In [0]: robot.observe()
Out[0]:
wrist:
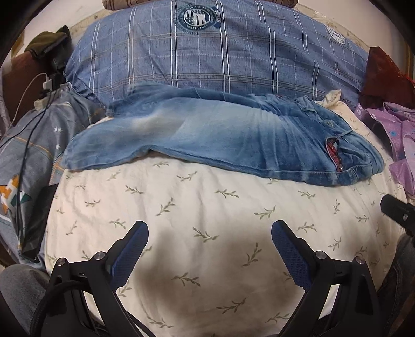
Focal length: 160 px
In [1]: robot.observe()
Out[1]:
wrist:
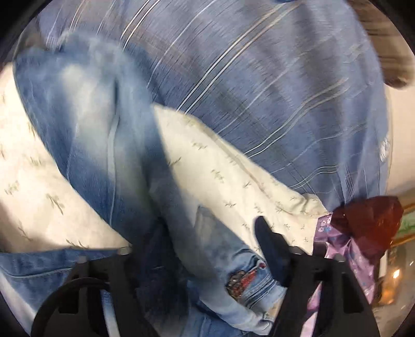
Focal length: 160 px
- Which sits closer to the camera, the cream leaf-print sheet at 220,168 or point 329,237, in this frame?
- Pretty sure it's the cream leaf-print sheet at 220,168.
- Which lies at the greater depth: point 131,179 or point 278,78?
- Point 278,78.
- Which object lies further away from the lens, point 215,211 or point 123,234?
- Looks like point 215,211.
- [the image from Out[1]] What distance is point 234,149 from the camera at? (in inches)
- About 10.7 inches.
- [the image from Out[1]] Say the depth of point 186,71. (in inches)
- 7.3 inches from the camera.
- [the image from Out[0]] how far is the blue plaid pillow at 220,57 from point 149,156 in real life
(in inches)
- My estimate is 15.3 inches.
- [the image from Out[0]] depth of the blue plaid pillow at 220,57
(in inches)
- 15.4 inches or so.
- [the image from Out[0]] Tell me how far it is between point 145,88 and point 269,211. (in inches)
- Roughly 18.1 inches in a straight line.
